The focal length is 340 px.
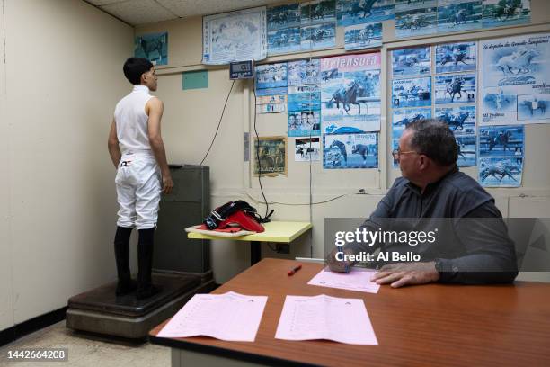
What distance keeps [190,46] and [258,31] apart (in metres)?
0.66

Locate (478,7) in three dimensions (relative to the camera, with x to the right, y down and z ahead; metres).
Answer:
(1.39, -1.20, 2.30)

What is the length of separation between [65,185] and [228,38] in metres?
1.74

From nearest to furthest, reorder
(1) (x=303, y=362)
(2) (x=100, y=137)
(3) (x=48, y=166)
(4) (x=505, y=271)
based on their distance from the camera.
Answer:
1. (1) (x=303, y=362)
2. (4) (x=505, y=271)
3. (3) (x=48, y=166)
4. (2) (x=100, y=137)

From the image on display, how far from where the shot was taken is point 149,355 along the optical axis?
195 cm

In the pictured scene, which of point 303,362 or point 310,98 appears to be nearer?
point 303,362

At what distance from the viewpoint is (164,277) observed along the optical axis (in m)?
2.69

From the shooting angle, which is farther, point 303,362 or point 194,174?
point 194,174

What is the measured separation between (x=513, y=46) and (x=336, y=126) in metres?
1.27

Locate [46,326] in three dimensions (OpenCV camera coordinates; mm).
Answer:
(-1566, 975, 2312)

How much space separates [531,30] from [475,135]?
29.1 inches

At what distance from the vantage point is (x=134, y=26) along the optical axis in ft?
10.4

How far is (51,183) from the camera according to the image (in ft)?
7.77

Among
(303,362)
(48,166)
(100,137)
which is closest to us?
(303,362)

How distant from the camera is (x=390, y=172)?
255cm

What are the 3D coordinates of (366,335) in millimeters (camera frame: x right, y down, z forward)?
(198, 330, 732)

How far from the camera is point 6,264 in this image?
2.07 m

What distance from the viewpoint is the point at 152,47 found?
10.2ft

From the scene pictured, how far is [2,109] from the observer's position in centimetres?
205

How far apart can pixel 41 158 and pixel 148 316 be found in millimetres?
1294

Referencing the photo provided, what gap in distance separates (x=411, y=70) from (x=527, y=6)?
0.78 meters

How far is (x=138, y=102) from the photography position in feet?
7.09

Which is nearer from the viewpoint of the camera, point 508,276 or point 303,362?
point 303,362
